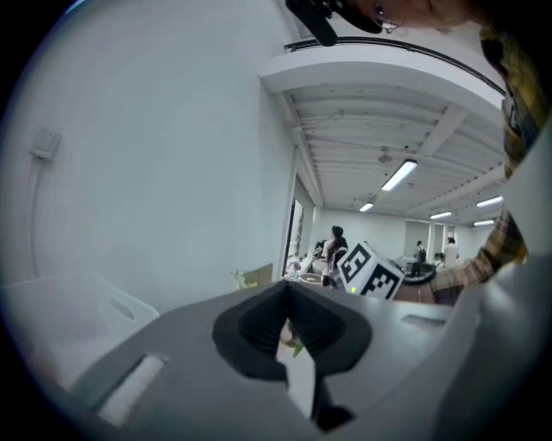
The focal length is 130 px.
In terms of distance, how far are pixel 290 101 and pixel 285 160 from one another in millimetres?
733

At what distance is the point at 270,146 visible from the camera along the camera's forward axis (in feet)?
3.899

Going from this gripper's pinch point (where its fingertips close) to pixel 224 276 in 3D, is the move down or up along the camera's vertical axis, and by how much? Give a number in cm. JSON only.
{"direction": "down", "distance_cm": 33.4}

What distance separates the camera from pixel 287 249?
2773 millimetres

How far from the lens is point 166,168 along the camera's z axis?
420 mm

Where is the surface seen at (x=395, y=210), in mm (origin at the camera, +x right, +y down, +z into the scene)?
(5040, -384, 4572)

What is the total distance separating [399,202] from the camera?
367.3cm

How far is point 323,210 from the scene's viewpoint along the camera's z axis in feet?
19.462

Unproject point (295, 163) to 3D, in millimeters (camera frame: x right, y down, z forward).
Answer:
(236, -867, 1897)

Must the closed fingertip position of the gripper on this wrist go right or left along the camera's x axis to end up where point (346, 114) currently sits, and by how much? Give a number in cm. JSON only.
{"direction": "right", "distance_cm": 82.5}

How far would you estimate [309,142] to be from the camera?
201.6 cm

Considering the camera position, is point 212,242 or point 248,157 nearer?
point 212,242

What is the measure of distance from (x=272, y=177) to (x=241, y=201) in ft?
1.772

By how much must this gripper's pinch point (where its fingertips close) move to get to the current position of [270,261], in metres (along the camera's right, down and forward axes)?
(-0.123, 0.452, 1.398)

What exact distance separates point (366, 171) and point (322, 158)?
112.5 centimetres

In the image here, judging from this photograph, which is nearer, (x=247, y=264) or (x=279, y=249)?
(x=247, y=264)

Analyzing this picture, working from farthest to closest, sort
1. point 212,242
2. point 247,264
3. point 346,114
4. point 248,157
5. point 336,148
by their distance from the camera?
point 336,148, point 346,114, point 247,264, point 248,157, point 212,242

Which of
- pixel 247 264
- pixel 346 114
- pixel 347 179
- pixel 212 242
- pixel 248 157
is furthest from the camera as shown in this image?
pixel 347 179

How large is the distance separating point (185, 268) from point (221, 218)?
13.63 inches

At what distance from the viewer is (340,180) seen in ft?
10.716

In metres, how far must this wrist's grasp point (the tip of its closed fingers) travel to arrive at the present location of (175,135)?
0.695

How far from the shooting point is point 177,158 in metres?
0.452

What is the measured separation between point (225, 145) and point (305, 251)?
15.439ft

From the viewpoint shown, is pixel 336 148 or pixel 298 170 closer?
pixel 336 148

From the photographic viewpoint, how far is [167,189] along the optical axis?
17.31 inches

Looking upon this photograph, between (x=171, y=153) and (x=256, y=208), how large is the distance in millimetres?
758

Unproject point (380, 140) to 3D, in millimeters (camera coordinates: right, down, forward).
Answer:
(1555, -1218, 1523)
